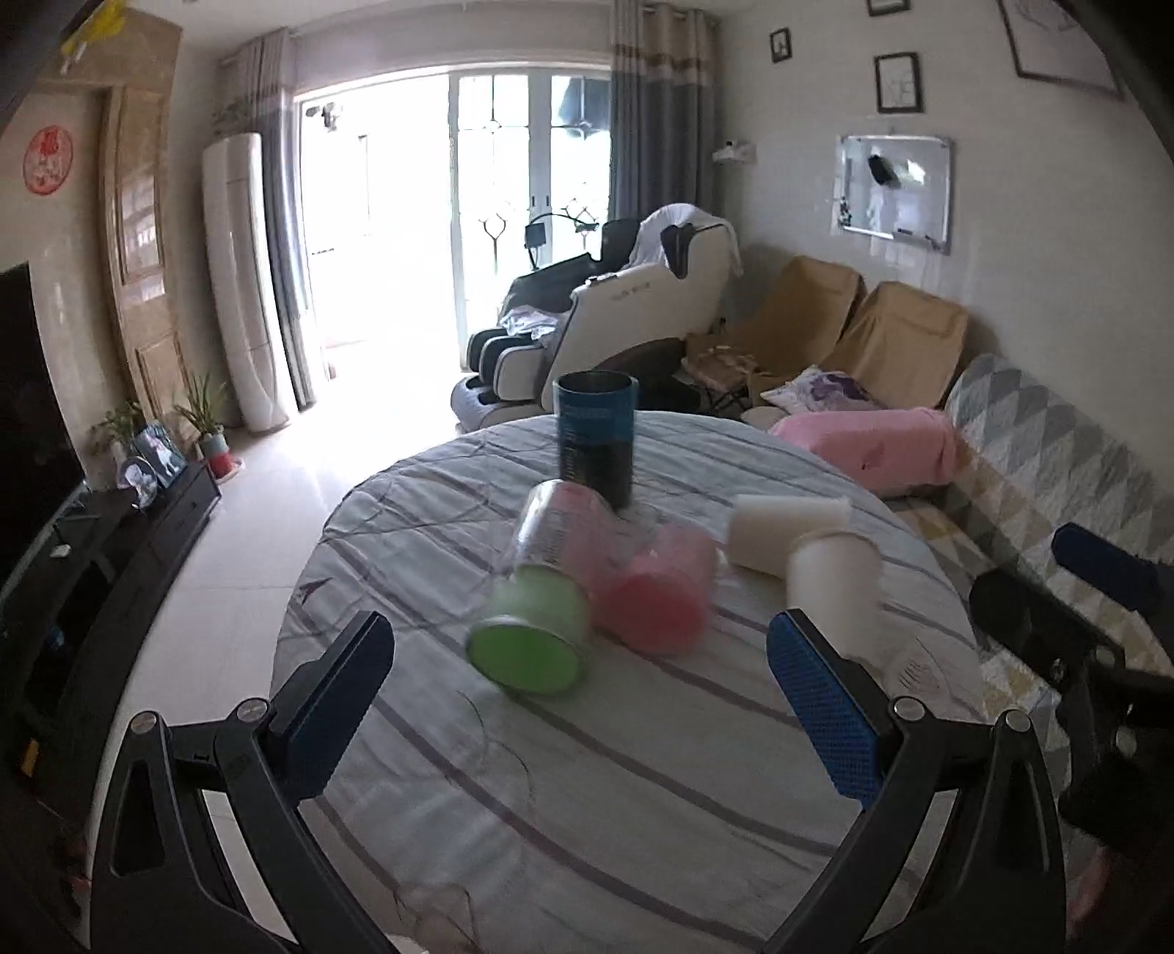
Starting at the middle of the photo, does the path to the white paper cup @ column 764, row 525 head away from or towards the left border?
Away from

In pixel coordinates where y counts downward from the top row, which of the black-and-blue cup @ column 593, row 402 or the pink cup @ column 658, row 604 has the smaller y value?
The black-and-blue cup

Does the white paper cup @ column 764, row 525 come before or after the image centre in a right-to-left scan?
Before

